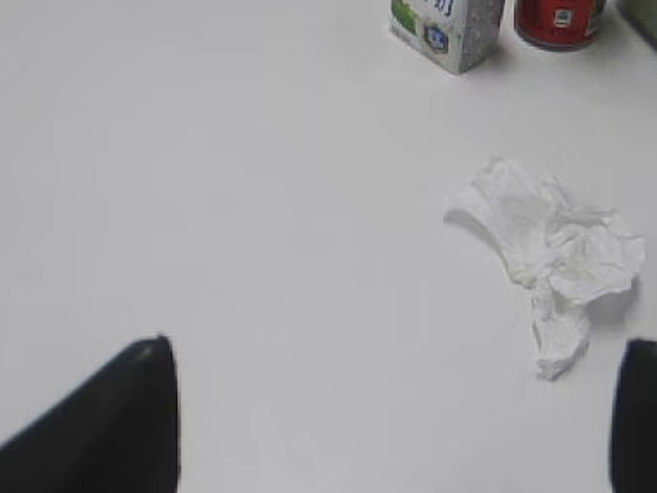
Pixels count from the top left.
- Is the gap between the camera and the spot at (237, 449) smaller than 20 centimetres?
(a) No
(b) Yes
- (a) No
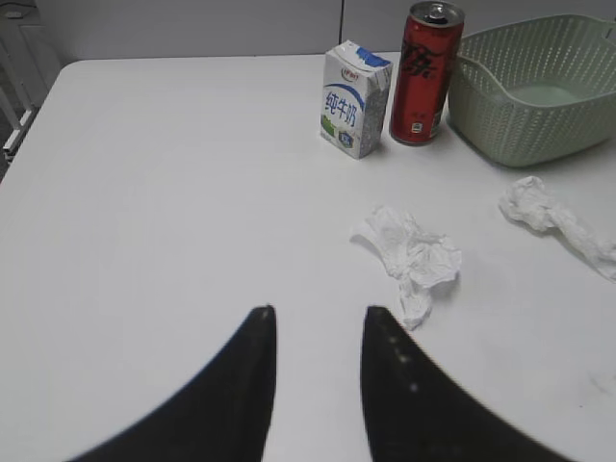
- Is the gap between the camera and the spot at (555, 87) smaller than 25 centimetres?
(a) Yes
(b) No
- (b) No
